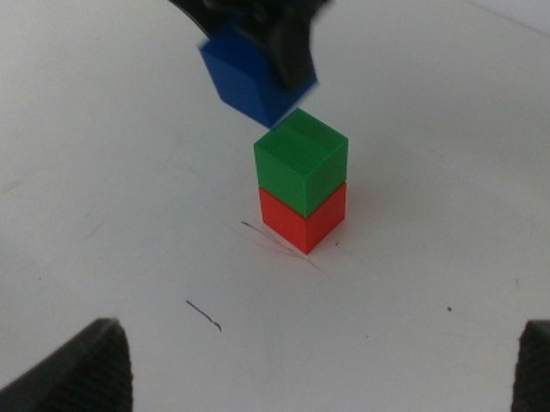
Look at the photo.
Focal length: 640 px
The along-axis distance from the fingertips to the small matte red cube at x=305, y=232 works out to 35.7 centimetres.
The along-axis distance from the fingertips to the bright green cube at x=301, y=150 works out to 33.4 centimetres.
